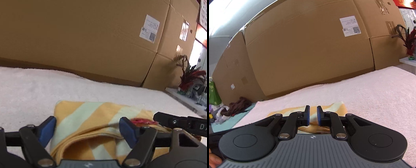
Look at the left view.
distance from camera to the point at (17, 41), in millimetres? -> 353 millimetres
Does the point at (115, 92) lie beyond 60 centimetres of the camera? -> no
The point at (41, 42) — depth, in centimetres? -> 38.3 centimetres
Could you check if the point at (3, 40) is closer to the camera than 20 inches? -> yes
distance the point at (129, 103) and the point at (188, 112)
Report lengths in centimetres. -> 23.6 centimetres
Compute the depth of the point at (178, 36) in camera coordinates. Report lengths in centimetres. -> 60.2 centimetres
